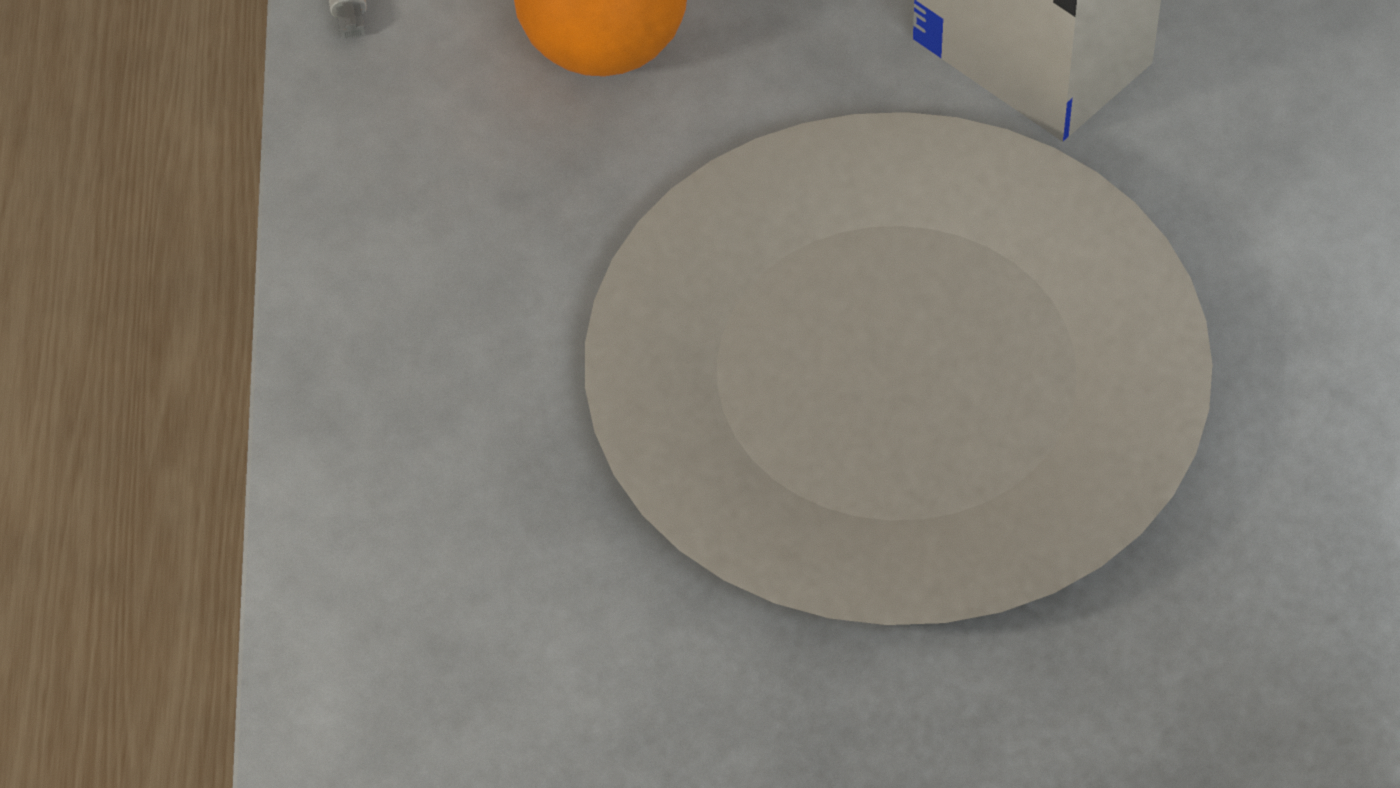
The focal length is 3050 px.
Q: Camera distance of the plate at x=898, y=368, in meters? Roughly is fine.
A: 1.3 m.
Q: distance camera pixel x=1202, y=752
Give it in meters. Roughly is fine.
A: 1.2 m.
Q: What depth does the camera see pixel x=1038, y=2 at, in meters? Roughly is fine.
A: 1.3 m.
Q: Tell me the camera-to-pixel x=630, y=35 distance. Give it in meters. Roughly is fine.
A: 1.4 m.
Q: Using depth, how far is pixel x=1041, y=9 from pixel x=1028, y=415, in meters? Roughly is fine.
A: 0.2 m.
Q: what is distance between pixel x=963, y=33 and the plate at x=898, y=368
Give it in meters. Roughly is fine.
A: 0.2 m.
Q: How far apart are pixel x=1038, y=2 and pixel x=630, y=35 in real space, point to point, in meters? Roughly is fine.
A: 0.2 m.
